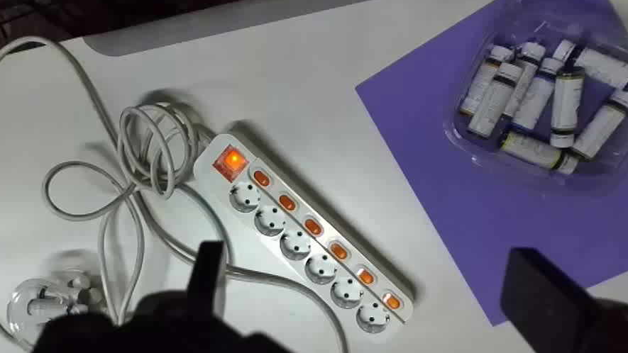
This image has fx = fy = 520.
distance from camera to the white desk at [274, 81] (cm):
63.4
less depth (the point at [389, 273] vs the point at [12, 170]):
point at [389, 273]
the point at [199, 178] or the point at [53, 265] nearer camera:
point at [199, 178]
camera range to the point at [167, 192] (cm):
64.4
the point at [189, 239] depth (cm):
68.1
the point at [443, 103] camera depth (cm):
60.5
